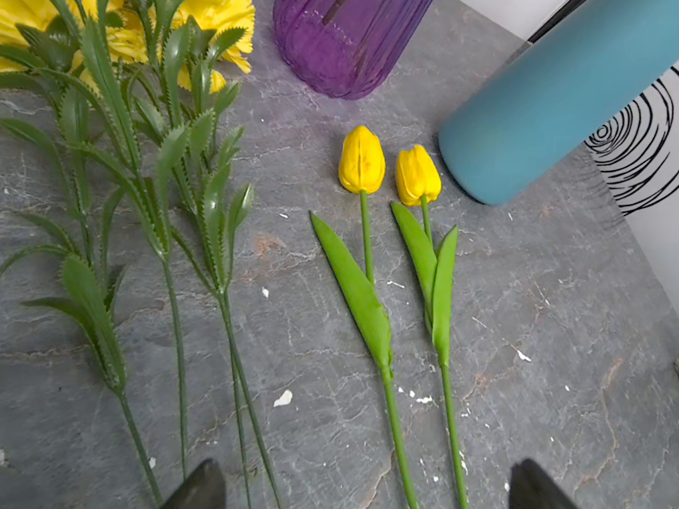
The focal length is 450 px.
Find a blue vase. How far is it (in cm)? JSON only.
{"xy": [576, 77], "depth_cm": 34.8}
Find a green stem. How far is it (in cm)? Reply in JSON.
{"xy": [385, 372], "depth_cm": 26.4}
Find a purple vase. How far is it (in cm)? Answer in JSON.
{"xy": [354, 0], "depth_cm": 31.6}
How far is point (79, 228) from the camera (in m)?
0.207
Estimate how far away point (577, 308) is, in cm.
46.8
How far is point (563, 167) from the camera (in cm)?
63.7
